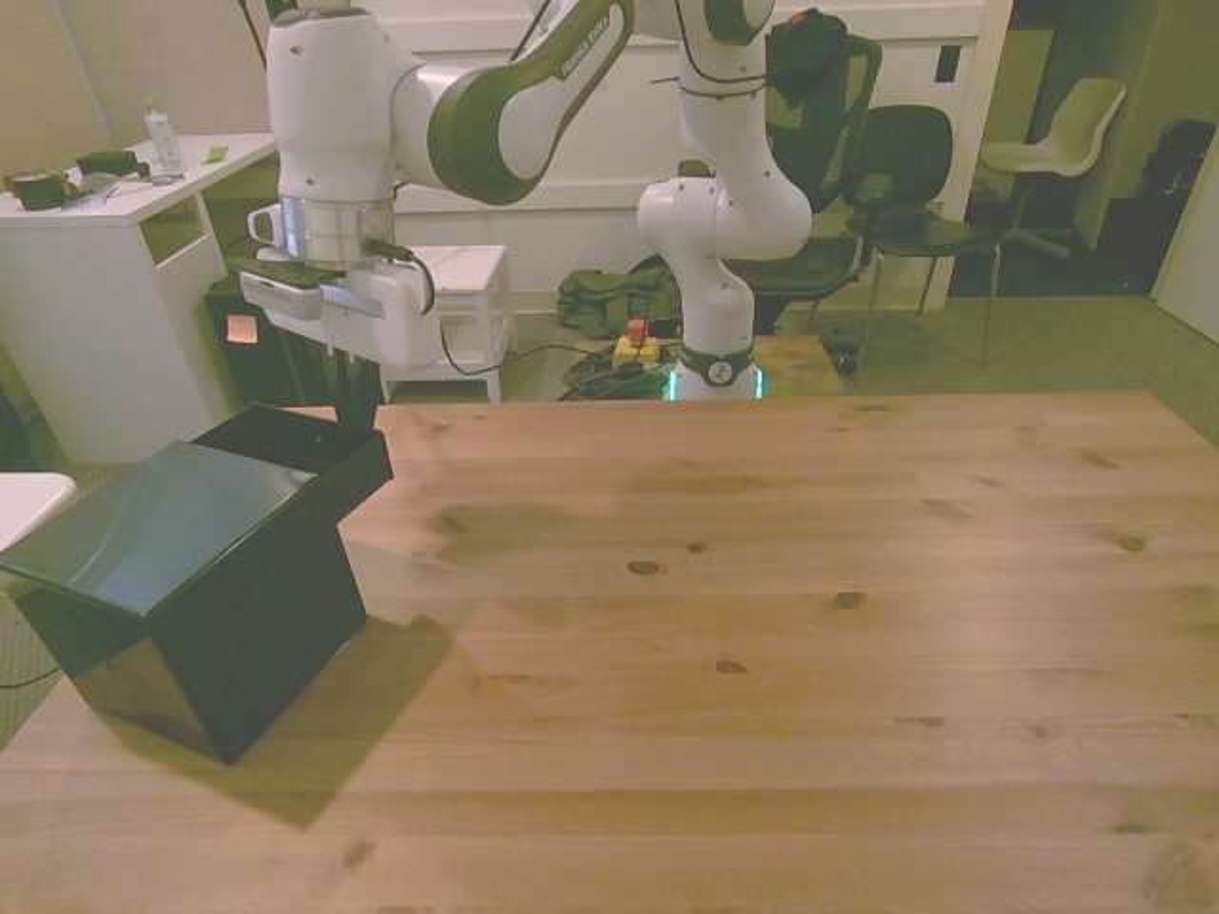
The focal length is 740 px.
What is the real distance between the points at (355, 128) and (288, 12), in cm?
8.5
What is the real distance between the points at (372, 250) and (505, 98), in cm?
15.5
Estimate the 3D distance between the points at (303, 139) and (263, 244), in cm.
12.7
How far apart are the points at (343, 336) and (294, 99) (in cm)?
17.8
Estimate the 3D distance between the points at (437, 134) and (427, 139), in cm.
1.5
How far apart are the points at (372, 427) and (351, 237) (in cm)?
17.9
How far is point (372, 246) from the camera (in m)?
0.582
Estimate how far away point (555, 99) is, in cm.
58.4
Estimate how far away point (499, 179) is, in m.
0.565
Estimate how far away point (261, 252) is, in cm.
63.4
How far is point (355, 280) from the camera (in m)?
0.588
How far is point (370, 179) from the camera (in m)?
0.568
